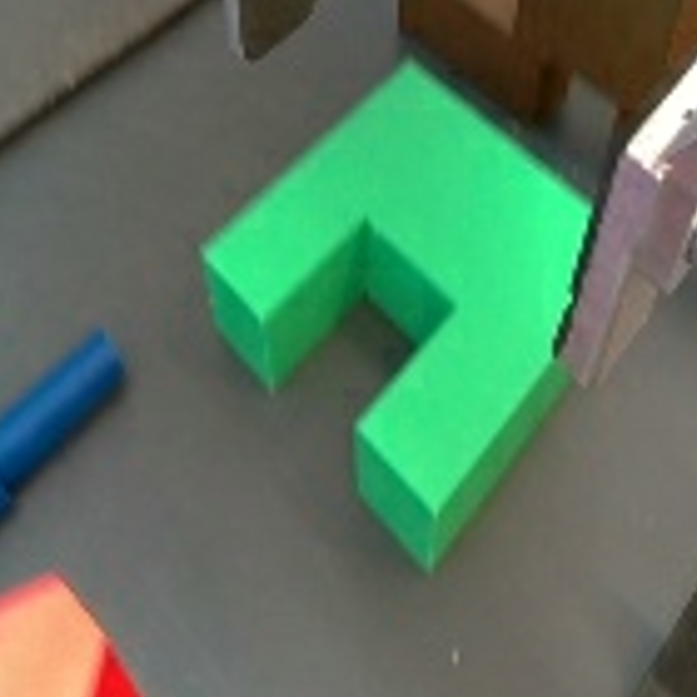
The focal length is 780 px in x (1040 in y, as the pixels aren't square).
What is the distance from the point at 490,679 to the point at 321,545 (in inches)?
2.26

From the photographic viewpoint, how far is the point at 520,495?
0.800ft

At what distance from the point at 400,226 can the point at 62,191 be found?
13.9 centimetres

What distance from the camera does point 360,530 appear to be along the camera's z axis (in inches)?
9.45

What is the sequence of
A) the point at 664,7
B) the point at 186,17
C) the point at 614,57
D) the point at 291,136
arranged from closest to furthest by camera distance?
the point at 664,7 → the point at 614,57 → the point at 291,136 → the point at 186,17

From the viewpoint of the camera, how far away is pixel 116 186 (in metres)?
0.30

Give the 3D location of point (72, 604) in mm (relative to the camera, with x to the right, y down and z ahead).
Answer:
(-44, 31, 127)

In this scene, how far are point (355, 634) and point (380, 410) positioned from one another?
0.05 m

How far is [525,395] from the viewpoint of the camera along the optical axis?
0.23m

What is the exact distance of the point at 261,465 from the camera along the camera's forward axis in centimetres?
25.0

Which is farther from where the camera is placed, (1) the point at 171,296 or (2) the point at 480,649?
(1) the point at 171,296

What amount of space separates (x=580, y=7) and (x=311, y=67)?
4.62 inches

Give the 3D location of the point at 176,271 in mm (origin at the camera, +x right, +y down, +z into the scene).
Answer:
(-62, -21, 286)

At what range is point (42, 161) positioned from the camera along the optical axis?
0.31 m

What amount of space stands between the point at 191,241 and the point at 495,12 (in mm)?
136

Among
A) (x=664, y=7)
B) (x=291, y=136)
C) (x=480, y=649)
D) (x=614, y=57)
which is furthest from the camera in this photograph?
(x=291, y=136)

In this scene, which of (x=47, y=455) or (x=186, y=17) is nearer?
(x=47, y=455)

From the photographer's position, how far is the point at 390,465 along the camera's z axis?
0.711ft

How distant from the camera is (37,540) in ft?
0.79

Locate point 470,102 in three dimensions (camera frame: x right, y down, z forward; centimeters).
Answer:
(5.1, -7.7, 32.2)

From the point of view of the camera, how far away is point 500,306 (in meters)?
0.24

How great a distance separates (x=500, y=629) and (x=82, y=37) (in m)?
0.24

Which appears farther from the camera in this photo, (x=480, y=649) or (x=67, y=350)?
(x=67, y=350)
